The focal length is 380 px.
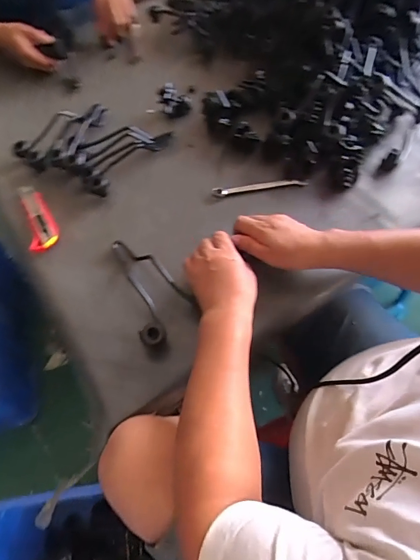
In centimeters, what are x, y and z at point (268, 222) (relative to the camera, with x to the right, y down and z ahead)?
(8.6, -8.4, 56.1)

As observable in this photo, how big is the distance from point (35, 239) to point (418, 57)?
0.848m

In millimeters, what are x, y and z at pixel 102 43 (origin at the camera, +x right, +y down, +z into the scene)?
(-279, -613, 995)

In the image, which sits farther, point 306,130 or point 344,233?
point 306,130

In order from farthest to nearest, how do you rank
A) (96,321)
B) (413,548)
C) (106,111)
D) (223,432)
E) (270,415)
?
(270,415) → (106,111) → (96,321) → (223,432) → (413,548)

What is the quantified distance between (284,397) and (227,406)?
2.178 feet

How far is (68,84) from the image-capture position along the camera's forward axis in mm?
869

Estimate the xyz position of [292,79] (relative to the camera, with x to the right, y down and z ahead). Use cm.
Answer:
(21.0, -50.7, 97.3)

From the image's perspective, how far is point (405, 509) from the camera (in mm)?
218

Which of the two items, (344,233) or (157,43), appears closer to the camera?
(344,233)

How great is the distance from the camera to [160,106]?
81.7cm

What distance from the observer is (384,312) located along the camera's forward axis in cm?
64.1

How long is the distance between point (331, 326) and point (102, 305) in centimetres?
38.1

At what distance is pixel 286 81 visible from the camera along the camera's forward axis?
981 mm

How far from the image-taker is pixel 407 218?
0.644 metres

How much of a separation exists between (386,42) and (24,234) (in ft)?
2.791

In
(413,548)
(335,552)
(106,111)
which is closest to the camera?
(413,548)

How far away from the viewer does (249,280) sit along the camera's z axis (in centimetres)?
50.7

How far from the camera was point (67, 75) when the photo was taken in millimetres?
862

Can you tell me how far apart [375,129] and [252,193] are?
0.878 ft

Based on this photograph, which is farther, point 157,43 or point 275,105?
point 157,43

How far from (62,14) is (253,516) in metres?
1.214

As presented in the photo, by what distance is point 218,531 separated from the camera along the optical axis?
295mm
